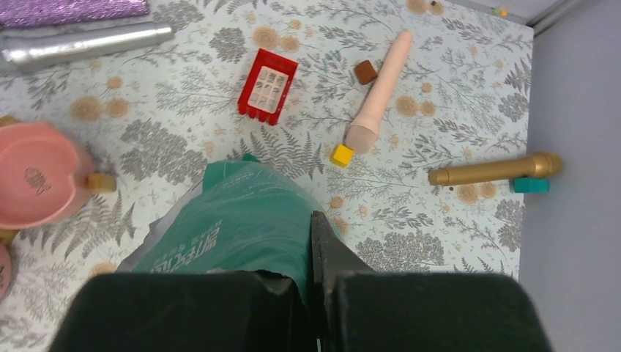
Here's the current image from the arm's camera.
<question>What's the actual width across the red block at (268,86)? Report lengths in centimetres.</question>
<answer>Roughly 6.4 cm</answer>
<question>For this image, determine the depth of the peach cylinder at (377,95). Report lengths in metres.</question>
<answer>Roughly 0.502 m</answer>
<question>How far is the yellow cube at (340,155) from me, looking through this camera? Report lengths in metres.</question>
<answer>Roughly 0.484 m</answer>
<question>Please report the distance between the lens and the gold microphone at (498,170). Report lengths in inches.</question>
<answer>Roughly 20.8 in</answer>
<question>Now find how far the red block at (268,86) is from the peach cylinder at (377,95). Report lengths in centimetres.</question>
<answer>Roughly 17.4 cm</answer>
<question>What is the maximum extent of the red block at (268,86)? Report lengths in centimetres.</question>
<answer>Roughly 10.4 cm</answer>
